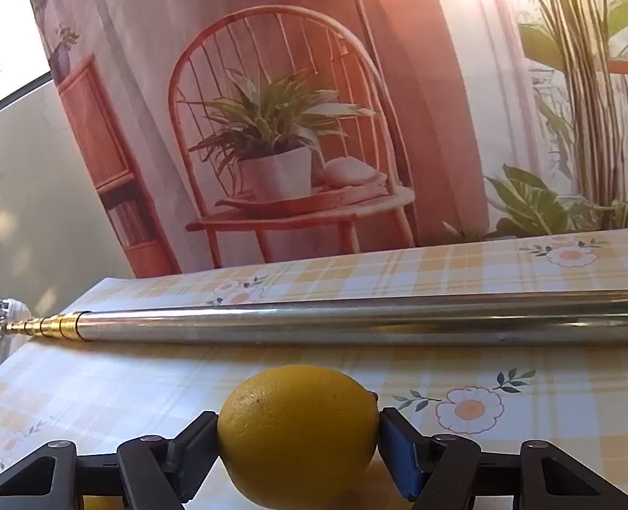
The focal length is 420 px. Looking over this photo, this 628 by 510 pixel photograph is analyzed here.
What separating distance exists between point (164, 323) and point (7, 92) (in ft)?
4.46

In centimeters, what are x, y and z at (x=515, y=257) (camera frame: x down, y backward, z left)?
(-0.2, -28.6, -14.9)

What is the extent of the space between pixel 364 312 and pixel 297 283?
0.14 metres

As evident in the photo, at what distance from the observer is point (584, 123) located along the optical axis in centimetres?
45.1

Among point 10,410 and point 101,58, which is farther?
point 101,58

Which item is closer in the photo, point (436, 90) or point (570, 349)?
point (570, 349)

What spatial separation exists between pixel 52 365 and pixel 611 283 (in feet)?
1.55

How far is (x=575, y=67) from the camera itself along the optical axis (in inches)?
16.63

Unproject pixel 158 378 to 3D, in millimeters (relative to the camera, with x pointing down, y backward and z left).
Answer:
(84, -269, 109)

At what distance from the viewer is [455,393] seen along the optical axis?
0.599 feet

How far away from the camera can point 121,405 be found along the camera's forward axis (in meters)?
0.25

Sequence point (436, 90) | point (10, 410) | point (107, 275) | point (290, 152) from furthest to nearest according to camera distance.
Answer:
point (107, 275)
point (290, 152)
point (436, 90)
point (10, 410)

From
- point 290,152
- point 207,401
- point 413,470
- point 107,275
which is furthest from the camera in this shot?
point 107,275

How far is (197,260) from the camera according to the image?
2.892 ft

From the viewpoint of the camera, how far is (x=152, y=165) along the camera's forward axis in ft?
2.65

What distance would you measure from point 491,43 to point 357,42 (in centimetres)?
18.5

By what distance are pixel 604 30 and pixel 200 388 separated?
1.943ft

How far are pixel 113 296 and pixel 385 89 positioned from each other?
0.46 metres

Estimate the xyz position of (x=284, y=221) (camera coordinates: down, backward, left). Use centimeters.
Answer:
(-5.9, -74.3, 5.1)

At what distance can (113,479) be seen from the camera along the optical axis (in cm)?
7.7

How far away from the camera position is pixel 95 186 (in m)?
0.91

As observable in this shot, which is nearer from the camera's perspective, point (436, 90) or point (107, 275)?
point (436, 90)

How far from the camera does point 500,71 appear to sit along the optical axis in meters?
0.48
